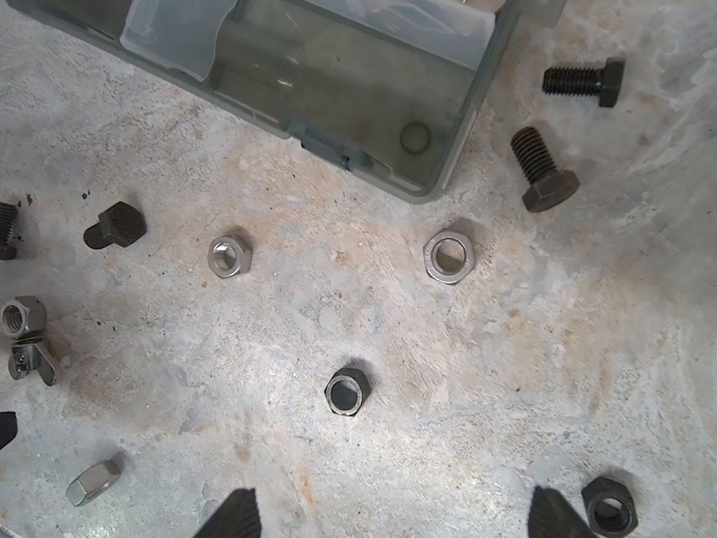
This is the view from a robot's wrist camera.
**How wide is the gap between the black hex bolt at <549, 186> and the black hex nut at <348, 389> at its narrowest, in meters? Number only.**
0.113

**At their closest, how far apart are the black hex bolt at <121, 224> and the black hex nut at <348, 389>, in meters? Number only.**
0.140

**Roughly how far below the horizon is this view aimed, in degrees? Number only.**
71

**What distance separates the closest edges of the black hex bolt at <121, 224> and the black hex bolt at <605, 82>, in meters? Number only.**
0.233

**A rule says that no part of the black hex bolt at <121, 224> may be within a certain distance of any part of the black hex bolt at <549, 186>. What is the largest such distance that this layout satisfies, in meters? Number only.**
0.214

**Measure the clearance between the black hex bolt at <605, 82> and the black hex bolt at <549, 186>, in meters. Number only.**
0.017

